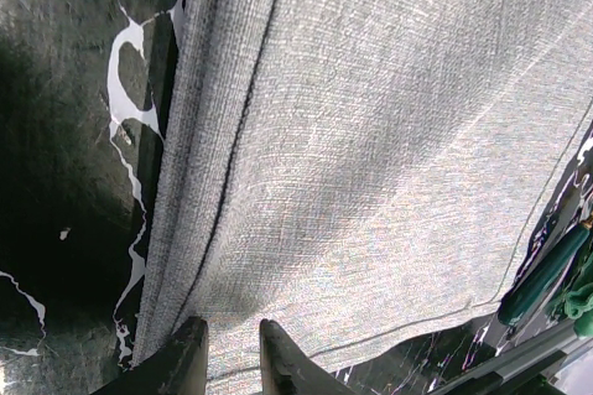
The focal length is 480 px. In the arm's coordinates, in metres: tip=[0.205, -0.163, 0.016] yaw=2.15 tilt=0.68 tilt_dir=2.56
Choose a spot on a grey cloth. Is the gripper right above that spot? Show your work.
Grey cloth: at (376, 123)
Spot straight below the gripper: (219, 318)
Error right in the image ≈ 0.058 m
Error up in the image ≈ 0.053 m
Image right, in the arm's axes = (cos(yaw), sin(yaw)) = (cos(2.15), sin(2.15)) = (-0.547, 0.837)
Image up, in the arm's axes = (-sin(yaw), cos(yaw)) = (-0.837, -0.547)
Move = error right · image right + error up · image up = 0.058 · (-0.547, 0.837) + 0.053 · (-0.837, -0.547) = (-0.076, 0.020) m
Target = tip + move = (0.205, -0.163) + (-0.076, 0.020) = (0.129, -0.143) m
Length of the move = √((-0.076)² + 0.020²) = 0.079 m
Lined up (within 0.02 m)? 0.079 ≥ 0.02, so no
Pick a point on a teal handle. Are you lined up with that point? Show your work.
Teal handle: at (525, 294)
Spot straight below the gripper: (219, 318)
Error right in the image ≈ 0.250 m
Error up in the image ≈ -0.100 m (as if seen from straight overhead; perspective puts the point's pixel above the landing spot)
Image right, in the arm's axes = (cos(yaw), sin(yaw)) = (cos(2.15), sin(2.15)) = (-0.547, 0.837)
Image up, in the arm's axes = (-sin(yaw), cos(yaw)) = (-0.837, -0.547)
Move = error right · image right + error up · image up = 0.250 · (-0.547, 0.837) + (-0.100) · (-0.837, -0.547) = (-0.053, 0.264) m
Target = tip + move = (0.205, -0.163) + (-0.053, 0.264) = (0.152, 0.101) m
Length of the move = √((-0.053)² + 0.264²) = 0.269 m
Lined up (within 0.02 m)? 0.269 ≥ 0.02, so no
